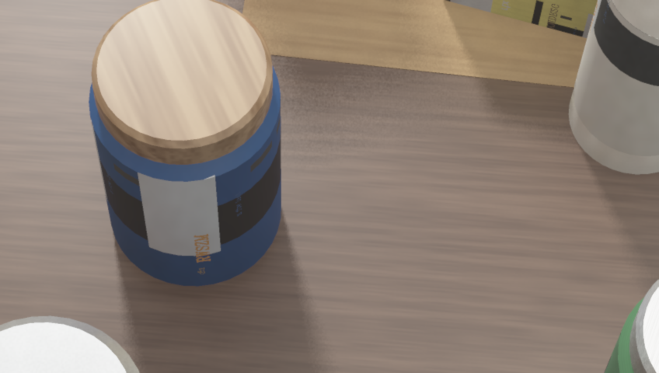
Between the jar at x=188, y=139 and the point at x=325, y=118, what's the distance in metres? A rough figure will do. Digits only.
0.14
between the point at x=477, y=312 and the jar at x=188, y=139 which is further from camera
point at x=477, y=312
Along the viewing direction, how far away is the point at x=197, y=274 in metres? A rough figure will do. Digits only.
0.66
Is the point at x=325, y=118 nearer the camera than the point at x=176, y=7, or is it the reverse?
point at x=176, y=7
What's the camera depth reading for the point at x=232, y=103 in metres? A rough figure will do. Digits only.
0.59
